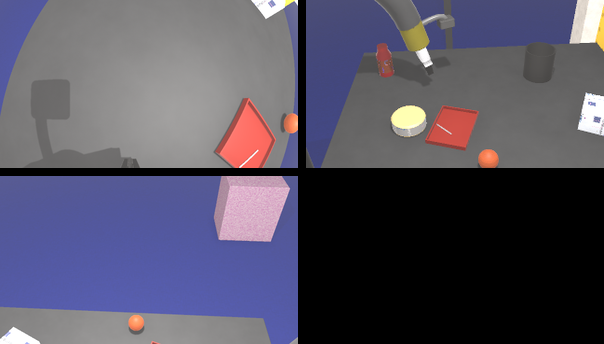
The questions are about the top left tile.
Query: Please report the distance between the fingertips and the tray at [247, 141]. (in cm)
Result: About 19.8 centimeters
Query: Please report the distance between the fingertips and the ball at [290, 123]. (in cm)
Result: About 33.2 centimeters
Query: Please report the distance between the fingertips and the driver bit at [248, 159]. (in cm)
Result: About 20.7 centimeters
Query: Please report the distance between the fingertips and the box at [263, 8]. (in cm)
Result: About 42.4 centimeters
